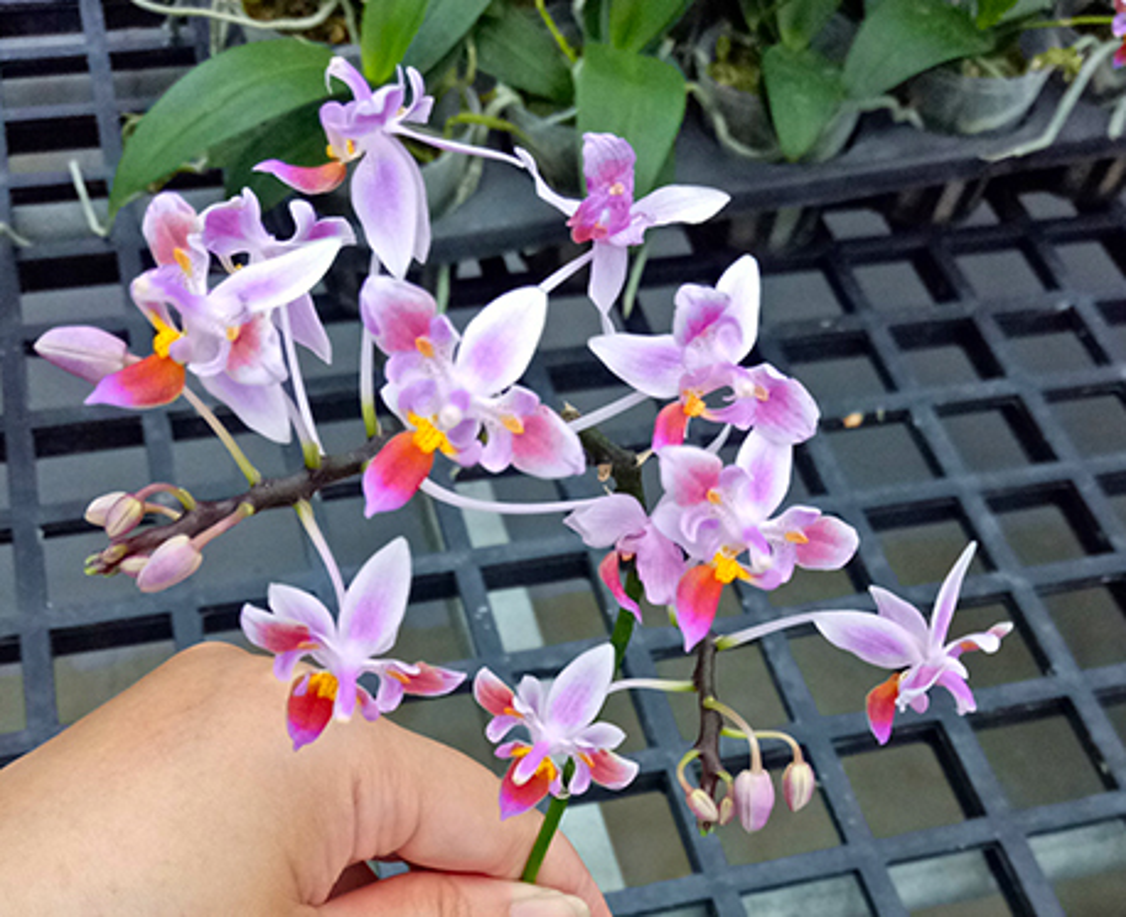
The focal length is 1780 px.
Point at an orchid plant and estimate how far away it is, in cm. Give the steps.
Position in the image: (495, 436)
Edges: (148, 244), (967, 709)
Span in the image = sqrt((967 - 148)^2 + (709 - 244)^2) = 942 px
Real span ≈ 18.6 cm
Distance from the camera = focal length * real span / span in the image = 1780 * 18.6 / 942 = 35.1 cm
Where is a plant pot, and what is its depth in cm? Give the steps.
Position in the image: (753, 114)
Edges: (696, 84), (837, 153)
Span in the image = sqrt((837 - 696)^2 + (153 - 84)^2) = 157 px
Real span ≈ 5.9 cm
Distance from the camera = focal length * real span / span in the image = 1780 * 5.9 / 157 = 66.9 cm
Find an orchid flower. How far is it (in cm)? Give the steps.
Position in the image: (377, 163)
Edges: (340, 57), (404, 276)
Span in the image = sqrt((404 - 340)^2 + (276 - 57)^2) = 228 px
Real span ≈ 4.6 cm
Distance from the camera = focal length * real span / span in the image = 1780 * 4.6 / 228 = 35.9 cm
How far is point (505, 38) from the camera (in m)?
0.647
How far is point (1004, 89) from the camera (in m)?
0.673
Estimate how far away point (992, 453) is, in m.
0.691
